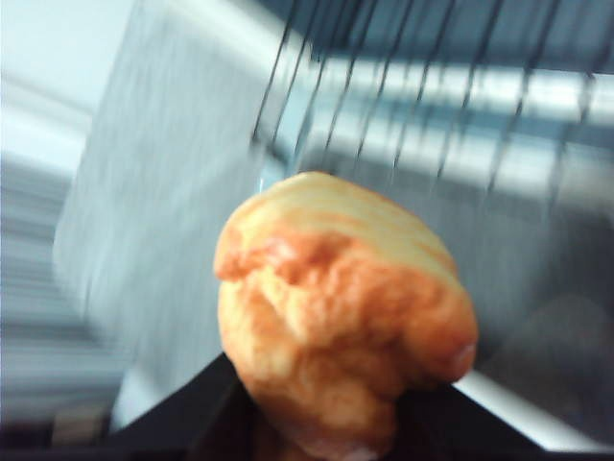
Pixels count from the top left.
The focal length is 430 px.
Seen from the camera, the bread at (336, 307) lies at a depth of 0.070 m.
Along the camera's viewing axis, the spot at (436, 142) is 0.273 m out.
The straight-line distance between the spot at (197, 67) and the spot at (493, 421) is 0.501 m.
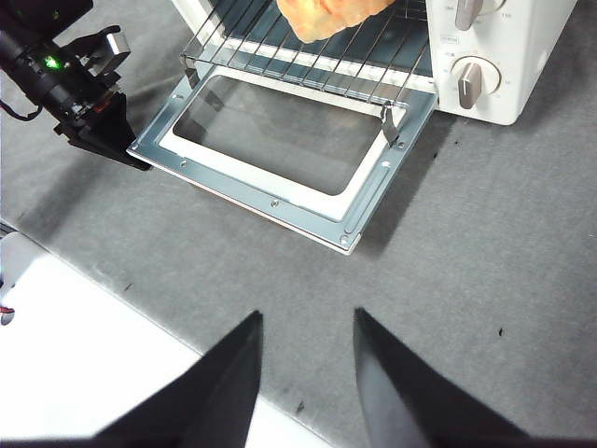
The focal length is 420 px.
Seen from the camera, the grey table at (485, 234) lies at a depth of 0.340 m.
Along the camera's viewing axis, the spot at (57, 371) is 0.415 m out.
The straight-line distance between the spot at (449, 223) and the grey table at (485, 234) is 0.029 m.
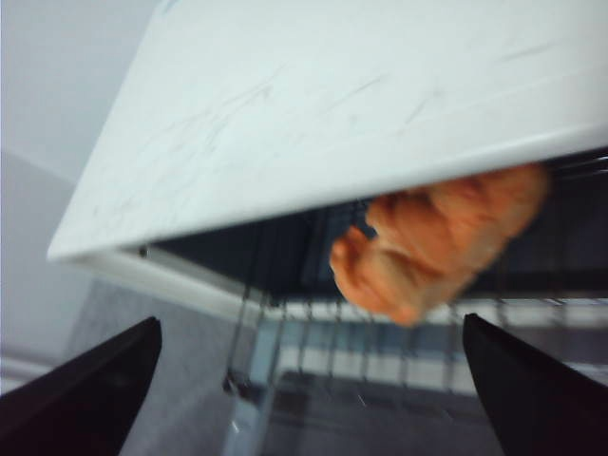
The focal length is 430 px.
Seen from the camera, the pale oven roof at (332, 123) lies at a depth of 0.110 m.
Along the camera's viewing axis, the spot at (370, 176) is 0.095 m out.
The straight-line distance between the pale oven roof at (332, 123) and the bread at (438, 238) is 0.083 m.
